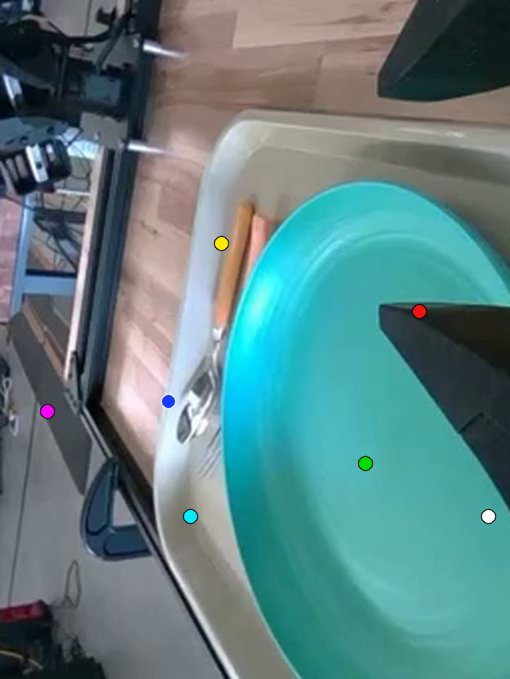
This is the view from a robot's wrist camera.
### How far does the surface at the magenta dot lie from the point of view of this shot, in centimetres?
451.9

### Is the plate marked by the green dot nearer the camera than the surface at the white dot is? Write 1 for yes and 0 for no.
0

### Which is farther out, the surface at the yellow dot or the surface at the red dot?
surface at the yellow dot

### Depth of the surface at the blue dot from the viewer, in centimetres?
54.0

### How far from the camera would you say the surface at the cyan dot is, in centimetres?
54.5

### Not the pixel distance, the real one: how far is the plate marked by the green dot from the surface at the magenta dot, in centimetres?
443.2

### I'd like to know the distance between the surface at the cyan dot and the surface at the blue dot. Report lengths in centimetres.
9.4

